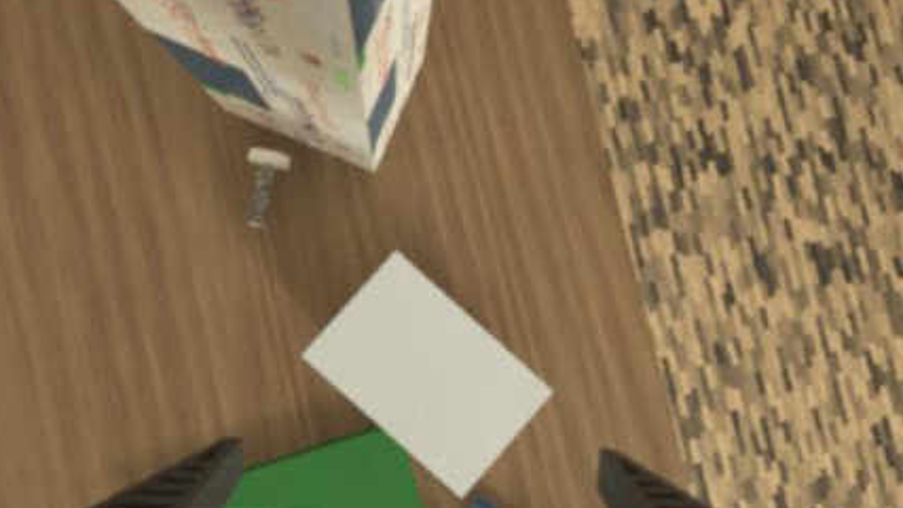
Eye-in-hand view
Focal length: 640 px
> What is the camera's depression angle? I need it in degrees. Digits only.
84
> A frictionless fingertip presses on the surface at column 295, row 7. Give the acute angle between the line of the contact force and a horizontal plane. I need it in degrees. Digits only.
0
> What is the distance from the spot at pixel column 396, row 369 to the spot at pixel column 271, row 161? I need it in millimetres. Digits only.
124
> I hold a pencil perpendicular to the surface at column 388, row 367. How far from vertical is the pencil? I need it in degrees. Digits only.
0
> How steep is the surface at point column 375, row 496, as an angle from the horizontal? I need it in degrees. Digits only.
0
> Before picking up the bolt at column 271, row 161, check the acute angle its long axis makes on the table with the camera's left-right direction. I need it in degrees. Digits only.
80
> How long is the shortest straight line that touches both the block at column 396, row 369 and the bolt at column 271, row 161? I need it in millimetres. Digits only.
57
